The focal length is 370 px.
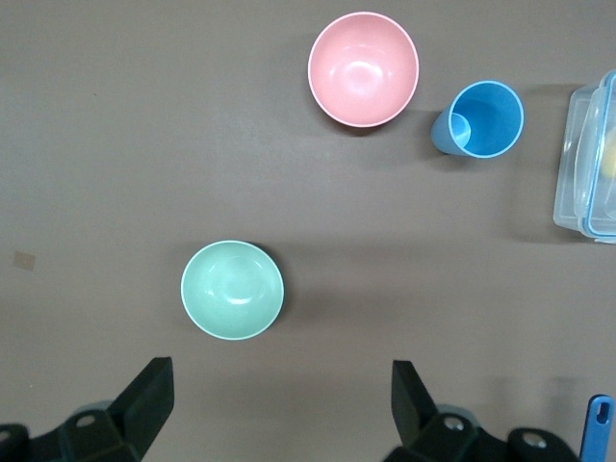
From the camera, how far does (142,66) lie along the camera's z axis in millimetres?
504

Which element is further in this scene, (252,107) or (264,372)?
(264,372)

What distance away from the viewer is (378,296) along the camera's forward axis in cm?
54.2

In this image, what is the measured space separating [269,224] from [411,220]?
20.1cm

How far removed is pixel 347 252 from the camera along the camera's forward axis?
0.534 meters

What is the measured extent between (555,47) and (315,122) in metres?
0.340

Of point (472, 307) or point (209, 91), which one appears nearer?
point (209, 91)

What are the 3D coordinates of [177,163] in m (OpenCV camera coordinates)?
(-0.186, -0.097, 0.520)

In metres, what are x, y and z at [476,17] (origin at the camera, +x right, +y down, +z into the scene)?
(0.223, -0.288, 0.495)

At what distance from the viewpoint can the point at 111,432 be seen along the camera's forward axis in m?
0.103

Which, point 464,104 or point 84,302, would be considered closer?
point 464,104

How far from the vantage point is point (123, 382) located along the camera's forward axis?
0.560 metres

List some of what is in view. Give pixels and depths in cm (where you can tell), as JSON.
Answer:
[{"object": "clear lidded container", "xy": [589, 164]}, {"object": "pink bowl", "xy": [362, 68], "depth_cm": 48.9}, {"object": "blue cup", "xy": [480, 120], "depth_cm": 47.9}]

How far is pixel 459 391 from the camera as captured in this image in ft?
1.835

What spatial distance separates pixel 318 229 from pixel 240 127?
178mm

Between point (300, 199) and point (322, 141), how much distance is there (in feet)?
0.281

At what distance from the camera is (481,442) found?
10.0 cm

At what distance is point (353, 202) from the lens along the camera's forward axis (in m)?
0.526
